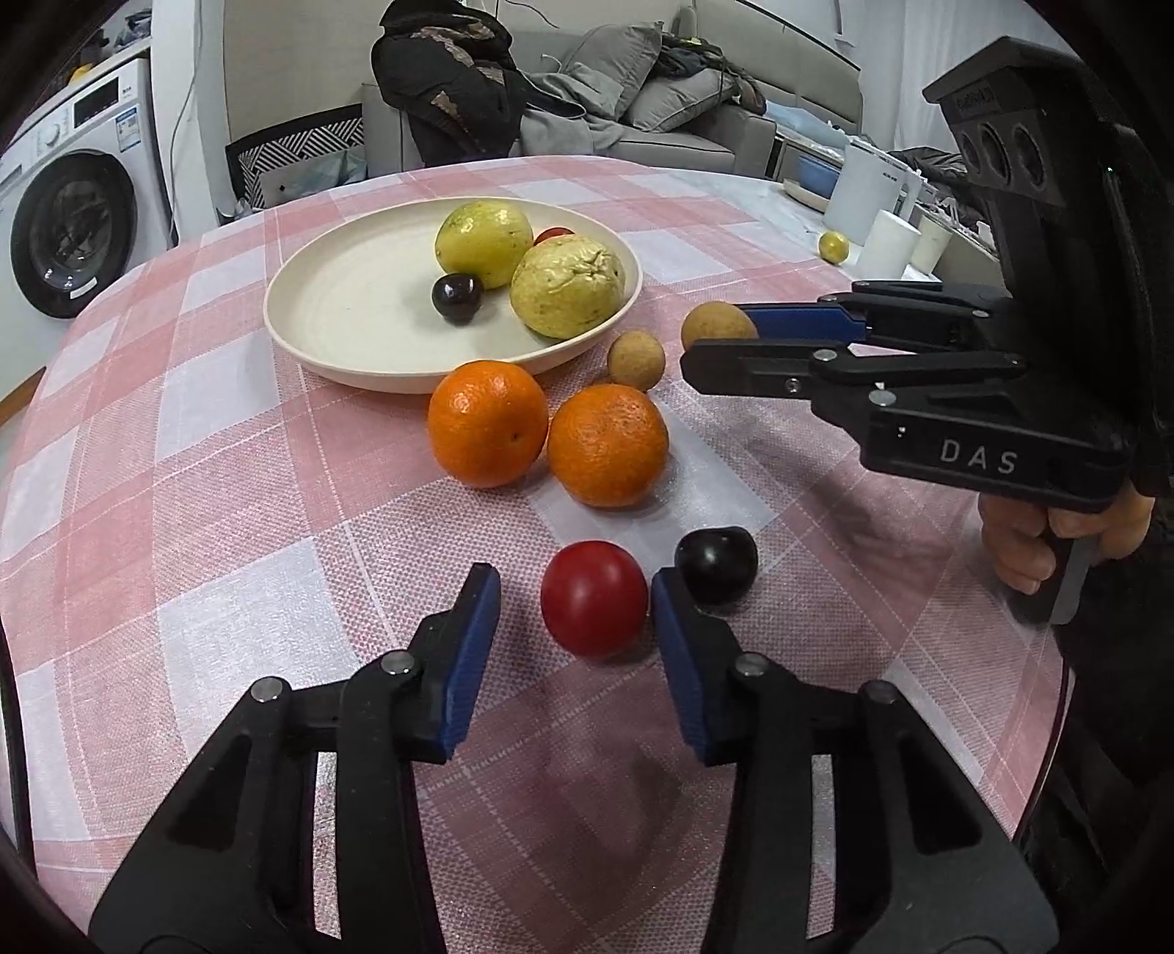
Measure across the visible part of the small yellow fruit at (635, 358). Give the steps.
True span ≈ 2.8 cm
Opposite edges: (609, 350), (664, 367)
Span in pixels = √((664 - 609)² + (367 - 350)²) = 58 px
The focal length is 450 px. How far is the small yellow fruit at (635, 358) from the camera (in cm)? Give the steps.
Distance = focal length · true span / span in pixels = 450 · 2.8 / 58 = 21.7 cm
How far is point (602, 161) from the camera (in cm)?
57.2
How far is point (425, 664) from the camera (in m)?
0.078
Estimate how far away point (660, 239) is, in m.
0.376
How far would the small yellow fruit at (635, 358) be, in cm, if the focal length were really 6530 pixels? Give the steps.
Distance = focal length · true span / span in pixels = 6530 · 2.8 / 58 = 315.2 cm
